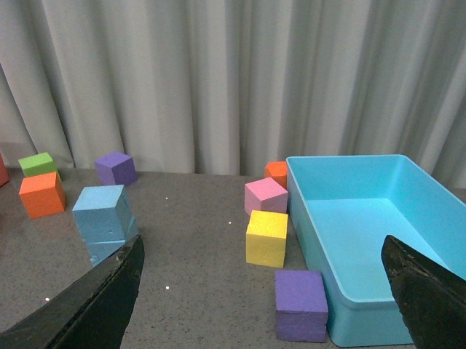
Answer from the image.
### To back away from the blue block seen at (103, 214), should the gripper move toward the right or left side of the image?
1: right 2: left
1

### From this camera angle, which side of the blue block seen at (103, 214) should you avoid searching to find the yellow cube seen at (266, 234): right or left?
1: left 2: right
1

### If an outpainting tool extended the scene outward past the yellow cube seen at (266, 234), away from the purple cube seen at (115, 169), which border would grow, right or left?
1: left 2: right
2

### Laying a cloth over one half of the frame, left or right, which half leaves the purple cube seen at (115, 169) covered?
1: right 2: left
2

